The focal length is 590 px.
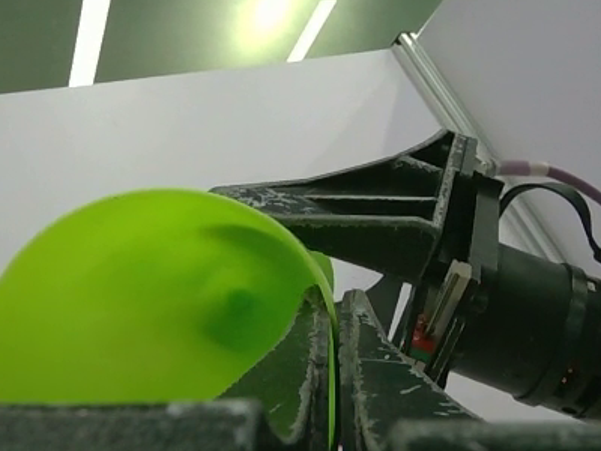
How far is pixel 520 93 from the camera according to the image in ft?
2.536

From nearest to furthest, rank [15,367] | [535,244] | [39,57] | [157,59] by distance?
1. [15,367]
2. [535,244]
3. [39,57]
4. [157,59]

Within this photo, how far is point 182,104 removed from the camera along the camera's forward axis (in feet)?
2.235

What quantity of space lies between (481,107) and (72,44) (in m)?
1.311

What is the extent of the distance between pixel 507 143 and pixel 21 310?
0.771 metres

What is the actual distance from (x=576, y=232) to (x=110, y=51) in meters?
1.434

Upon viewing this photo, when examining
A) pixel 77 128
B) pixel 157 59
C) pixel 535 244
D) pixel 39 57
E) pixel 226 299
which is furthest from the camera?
pixel 157 59

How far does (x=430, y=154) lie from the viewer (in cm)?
24.5

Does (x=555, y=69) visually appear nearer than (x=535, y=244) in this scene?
Yes

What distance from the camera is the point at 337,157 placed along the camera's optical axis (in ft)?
2.435

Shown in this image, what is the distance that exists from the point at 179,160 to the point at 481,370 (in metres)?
0.486

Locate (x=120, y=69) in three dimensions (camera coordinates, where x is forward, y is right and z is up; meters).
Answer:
(1.730, -0.519, 0.451)

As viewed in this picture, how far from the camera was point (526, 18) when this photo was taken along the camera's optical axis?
2.430ft

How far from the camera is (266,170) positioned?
685 millimetres

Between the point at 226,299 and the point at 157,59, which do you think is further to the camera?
the point at 157,59

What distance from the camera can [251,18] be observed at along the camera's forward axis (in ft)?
6.443

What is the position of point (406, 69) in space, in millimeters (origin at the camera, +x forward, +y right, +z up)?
(891, 163, 238)

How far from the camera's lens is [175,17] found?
1866mm

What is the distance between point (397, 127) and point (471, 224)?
0.610m

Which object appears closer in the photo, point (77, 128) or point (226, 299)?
point (226, 299)

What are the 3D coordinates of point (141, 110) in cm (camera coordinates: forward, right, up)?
(65.5, -17.3, 12.6)

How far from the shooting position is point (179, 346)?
164 millimetres

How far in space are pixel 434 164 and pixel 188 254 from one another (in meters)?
0.127
